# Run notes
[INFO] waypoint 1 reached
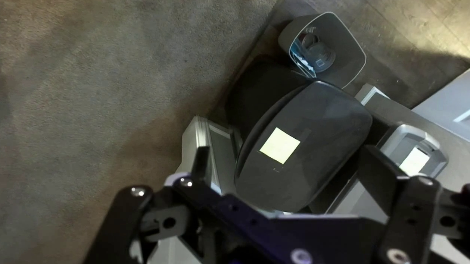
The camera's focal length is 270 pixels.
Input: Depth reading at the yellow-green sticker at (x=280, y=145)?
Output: approx. 699 millimeters
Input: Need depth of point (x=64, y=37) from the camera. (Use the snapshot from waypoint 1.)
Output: approx. 1031 millimeters
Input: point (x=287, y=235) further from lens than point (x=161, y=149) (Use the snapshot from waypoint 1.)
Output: nope
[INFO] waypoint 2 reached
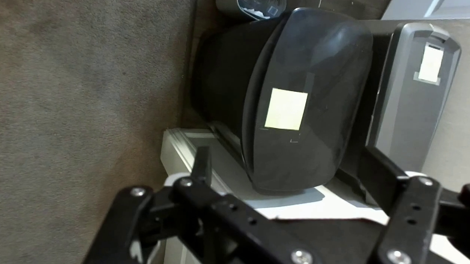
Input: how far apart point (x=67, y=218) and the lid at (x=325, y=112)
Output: approx. 962 millimeters
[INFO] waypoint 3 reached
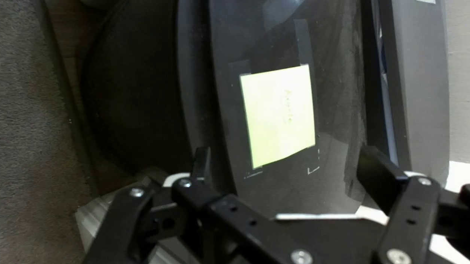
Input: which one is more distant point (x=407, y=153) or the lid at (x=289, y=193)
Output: point (x=407, y=153)
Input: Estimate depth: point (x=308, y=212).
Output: approx. 276 millimeters
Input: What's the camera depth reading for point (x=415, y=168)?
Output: approx. 436 millimeters
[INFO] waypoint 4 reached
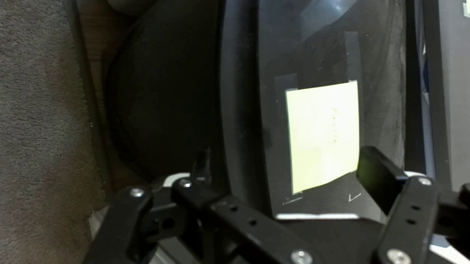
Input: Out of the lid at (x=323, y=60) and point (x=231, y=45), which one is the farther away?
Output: the lid at (x=323, y=60)
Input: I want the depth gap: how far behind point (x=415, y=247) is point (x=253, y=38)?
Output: approx. 101 millimeters
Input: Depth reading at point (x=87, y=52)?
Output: approx. 624 millimeters
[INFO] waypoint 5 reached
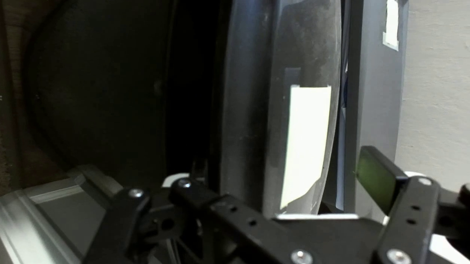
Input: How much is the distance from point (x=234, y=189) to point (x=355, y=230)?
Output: approx. 65 millimeters
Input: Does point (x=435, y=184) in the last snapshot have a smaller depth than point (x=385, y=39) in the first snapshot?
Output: yep
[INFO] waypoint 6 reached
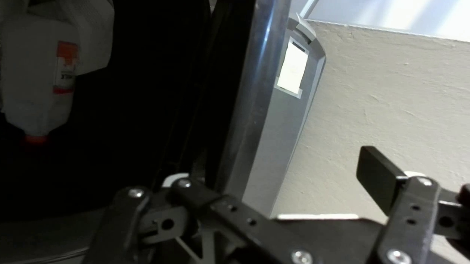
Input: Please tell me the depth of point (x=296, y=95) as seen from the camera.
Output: approx. 523 millimeters
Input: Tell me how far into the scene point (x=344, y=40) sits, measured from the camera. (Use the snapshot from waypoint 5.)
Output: approx. 409 millimeters
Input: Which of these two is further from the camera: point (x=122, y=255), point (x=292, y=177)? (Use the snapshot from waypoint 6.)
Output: point (x=292, y=177)
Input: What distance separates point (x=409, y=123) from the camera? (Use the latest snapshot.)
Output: approx. 522 millimeters
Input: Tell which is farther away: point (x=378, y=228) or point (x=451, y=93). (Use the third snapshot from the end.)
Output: point (x=451, y=93)
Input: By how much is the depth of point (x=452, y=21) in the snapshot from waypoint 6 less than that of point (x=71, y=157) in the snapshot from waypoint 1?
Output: 482 millimeters
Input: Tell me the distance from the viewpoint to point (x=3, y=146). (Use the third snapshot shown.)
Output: approx. 562 millimeters
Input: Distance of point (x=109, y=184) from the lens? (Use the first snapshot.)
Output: approx. 1337 millimeters
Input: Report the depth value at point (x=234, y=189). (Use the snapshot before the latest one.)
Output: approx. 142 millimeters
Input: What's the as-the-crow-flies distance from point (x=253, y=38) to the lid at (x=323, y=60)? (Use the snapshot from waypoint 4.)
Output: approx. 60 millimeters
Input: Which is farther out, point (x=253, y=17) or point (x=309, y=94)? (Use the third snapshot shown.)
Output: point (x=309, y=94)
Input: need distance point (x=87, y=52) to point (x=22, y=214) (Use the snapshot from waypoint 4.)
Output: approx. 369 millimeters
